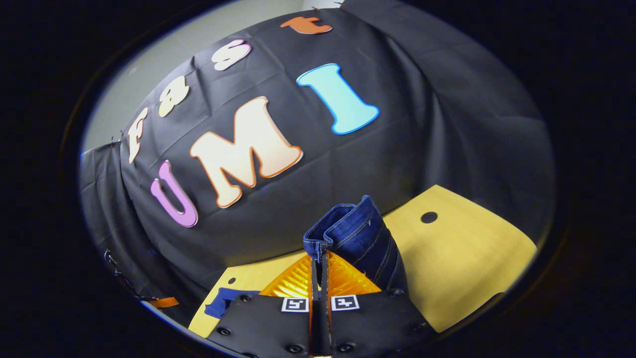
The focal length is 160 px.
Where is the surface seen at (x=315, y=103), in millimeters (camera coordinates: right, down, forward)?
(-11, -299, 467)

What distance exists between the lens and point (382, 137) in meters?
0.495

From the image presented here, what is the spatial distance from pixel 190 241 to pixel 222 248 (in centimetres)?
20.3

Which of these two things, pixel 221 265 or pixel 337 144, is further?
pixel 221 265

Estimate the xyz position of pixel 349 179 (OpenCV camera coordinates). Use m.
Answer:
(0.102, -0.014, 0.524)

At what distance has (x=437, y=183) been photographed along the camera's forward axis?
1.847ft

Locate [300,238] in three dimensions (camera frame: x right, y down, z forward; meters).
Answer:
(-0.072, 0.250, 0.593)

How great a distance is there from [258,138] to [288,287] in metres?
0.497

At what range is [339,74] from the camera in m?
0.444

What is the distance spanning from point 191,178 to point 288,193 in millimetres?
413

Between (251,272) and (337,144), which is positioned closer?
(337,144)

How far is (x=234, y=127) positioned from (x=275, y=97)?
182 millimetres

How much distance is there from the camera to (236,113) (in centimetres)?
45.9

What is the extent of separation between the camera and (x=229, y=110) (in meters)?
0.456

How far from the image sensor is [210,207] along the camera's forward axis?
1.686 ft

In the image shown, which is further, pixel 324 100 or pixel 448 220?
pixel 324 100

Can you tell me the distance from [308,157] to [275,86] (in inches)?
12.57

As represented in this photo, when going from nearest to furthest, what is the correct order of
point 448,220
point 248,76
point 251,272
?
point 448,220 < point 248,76 < point 251,272

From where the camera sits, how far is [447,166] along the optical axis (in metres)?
0.543

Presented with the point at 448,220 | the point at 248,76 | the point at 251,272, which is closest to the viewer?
the point at 448,220

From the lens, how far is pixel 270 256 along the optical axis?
63.3 cm

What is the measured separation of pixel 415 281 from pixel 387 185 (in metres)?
0.385

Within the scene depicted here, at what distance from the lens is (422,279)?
234 mm
